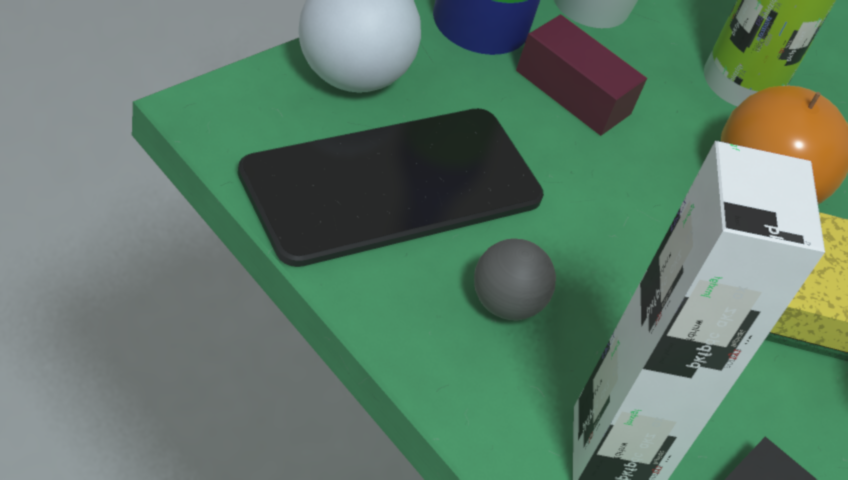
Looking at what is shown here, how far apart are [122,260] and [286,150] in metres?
0.93

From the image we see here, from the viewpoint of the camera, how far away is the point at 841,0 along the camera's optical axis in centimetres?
85.9

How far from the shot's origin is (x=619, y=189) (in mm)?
700

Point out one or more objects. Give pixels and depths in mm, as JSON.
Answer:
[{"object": "phone", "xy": [387, 185], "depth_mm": 656}, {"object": "box", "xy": [698, 313], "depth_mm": 468}]

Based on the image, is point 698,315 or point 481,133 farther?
point 481,133

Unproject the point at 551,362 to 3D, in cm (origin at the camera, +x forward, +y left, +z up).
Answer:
(61.4, -6.2, -5.9)

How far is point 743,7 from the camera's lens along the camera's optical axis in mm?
730

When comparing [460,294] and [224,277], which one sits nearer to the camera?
[460,294]

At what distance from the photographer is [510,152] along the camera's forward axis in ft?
2.26

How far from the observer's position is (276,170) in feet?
2.12

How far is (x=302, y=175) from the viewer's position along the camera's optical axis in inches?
25.54

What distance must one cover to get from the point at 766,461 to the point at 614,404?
0.326 ft

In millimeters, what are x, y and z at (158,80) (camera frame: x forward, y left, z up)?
(1741, 365, 219)

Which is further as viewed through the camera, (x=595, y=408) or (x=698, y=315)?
(x=595, y=408)

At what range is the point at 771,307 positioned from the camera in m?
0.46

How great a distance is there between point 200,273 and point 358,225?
94.3 cm

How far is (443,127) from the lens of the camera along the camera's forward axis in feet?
2.27

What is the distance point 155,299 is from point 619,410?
106.6 centimetres
